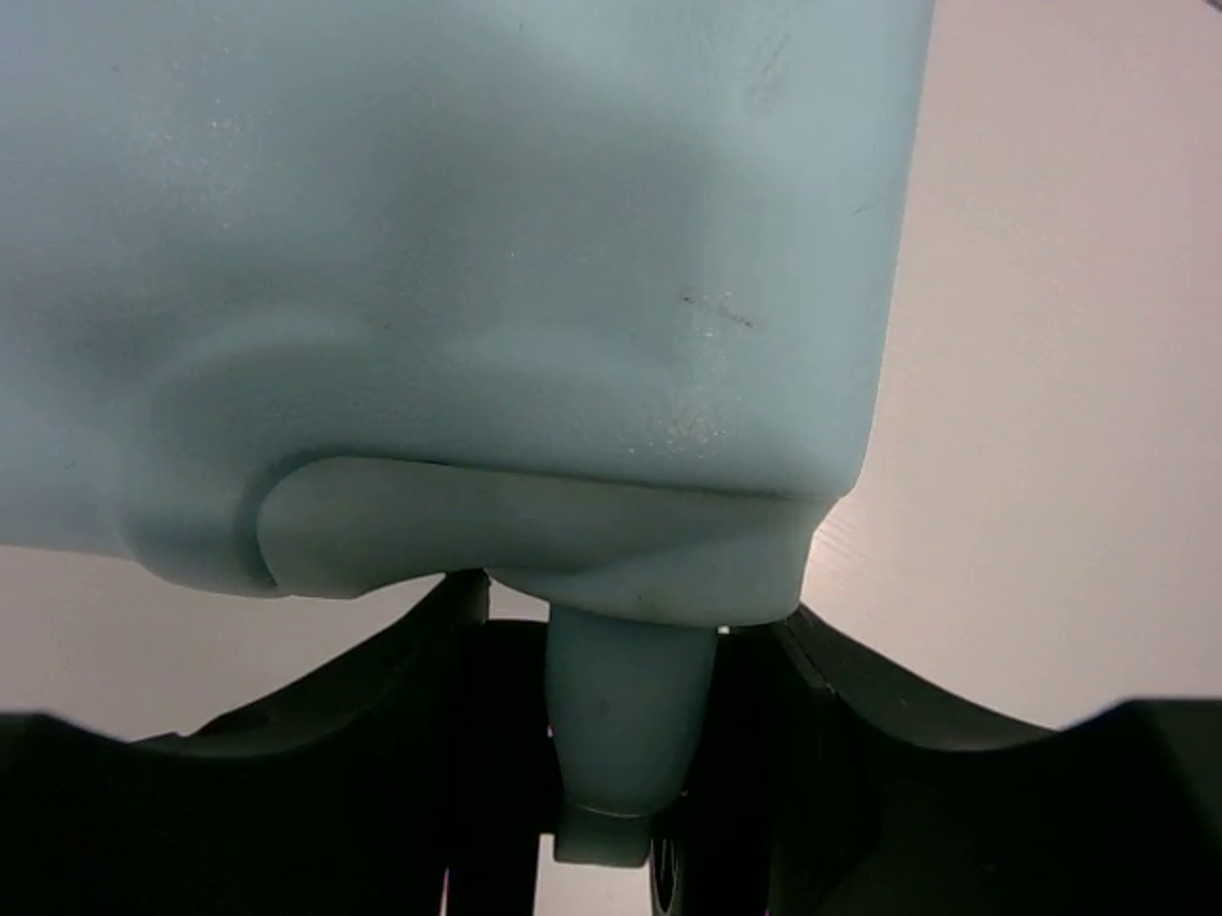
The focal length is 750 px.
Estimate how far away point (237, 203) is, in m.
0.078
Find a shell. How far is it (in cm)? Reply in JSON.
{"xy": [478, 268], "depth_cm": 7.9}
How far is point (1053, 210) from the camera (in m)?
0.351
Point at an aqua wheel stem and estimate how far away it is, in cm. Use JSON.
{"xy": [632, 708], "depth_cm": 10.3}
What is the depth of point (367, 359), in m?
0.083
